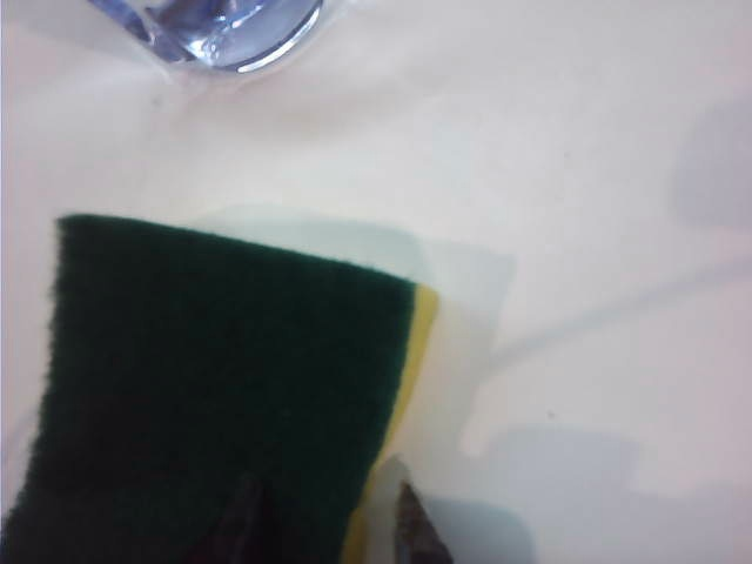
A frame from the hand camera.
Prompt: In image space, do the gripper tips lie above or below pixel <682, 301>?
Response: Below.

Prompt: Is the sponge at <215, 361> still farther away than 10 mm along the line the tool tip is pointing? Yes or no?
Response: Yes.

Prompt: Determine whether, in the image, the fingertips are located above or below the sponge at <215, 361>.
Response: Below.

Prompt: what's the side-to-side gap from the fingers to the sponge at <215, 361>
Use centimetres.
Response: Left by 2.8 cm.

